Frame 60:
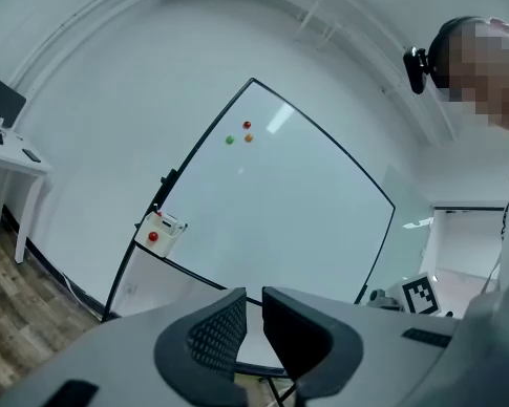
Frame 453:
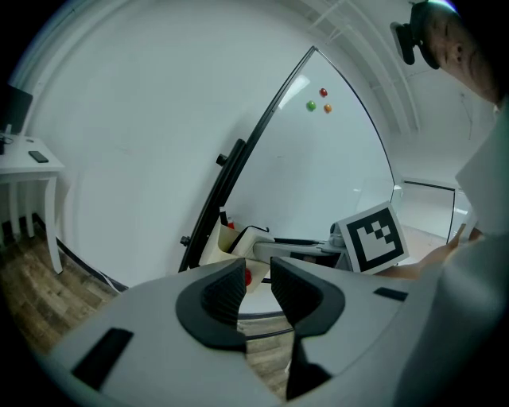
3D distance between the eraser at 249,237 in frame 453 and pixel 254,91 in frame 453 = 32 cm.
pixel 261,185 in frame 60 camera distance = 66 cm.
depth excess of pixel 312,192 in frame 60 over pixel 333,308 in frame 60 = 65 cm.
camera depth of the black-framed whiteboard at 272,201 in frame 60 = 67 cm.
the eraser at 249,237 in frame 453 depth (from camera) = 18 cm.
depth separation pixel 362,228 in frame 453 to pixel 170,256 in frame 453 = 14 cm.
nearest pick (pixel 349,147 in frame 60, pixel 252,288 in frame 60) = Pixel 252,288 in frame 60.
